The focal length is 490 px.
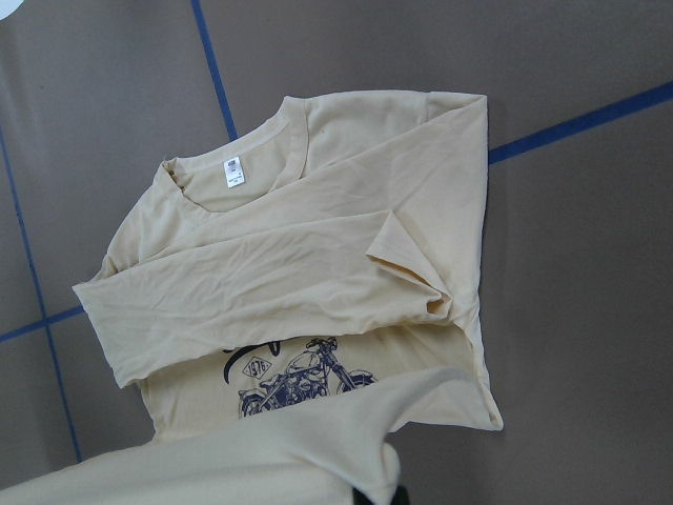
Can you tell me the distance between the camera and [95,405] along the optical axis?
61.9 centimetres

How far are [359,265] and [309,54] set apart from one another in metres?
0.187

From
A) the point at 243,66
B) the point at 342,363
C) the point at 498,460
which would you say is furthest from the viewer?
the point at 243,66

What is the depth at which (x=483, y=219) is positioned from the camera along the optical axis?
355mm

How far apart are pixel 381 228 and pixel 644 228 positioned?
18.2 cm

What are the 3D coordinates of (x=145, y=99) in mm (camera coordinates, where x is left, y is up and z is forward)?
(208, 164, 526)

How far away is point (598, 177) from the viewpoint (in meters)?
0.319

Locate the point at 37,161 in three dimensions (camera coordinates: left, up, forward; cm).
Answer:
(39.5, 11.8, 63.8)

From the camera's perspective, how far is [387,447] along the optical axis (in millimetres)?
183

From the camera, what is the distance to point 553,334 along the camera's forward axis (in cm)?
34.1

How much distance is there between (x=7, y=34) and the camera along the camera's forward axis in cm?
64.7

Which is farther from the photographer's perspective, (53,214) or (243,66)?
(53,214)

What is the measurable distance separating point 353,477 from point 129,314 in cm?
45.5

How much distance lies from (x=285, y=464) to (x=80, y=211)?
51.1 centimetres

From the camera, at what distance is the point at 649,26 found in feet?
0.978

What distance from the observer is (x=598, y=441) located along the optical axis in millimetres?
331

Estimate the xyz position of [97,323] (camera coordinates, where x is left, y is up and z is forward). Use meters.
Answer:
(0.284, -0.086, 0.574)

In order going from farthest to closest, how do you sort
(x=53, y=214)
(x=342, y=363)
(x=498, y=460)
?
(x=53, y=214) > (x=342, y=363) > (x=498, y=460)

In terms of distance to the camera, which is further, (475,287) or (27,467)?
(27,467)

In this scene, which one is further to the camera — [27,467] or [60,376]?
[27,467]

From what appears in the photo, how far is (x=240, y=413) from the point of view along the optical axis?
1.607 ft

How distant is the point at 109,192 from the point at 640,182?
52.9cm

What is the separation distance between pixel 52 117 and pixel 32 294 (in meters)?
0.243
